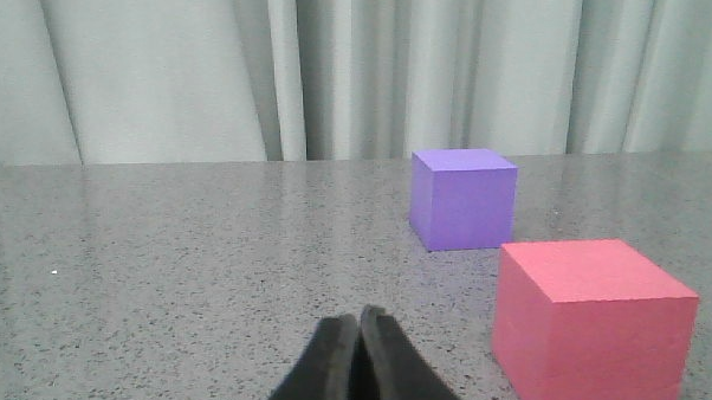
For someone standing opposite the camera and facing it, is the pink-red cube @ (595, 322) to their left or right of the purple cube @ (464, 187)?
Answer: left
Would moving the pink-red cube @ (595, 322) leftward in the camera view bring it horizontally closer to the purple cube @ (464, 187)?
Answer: yes
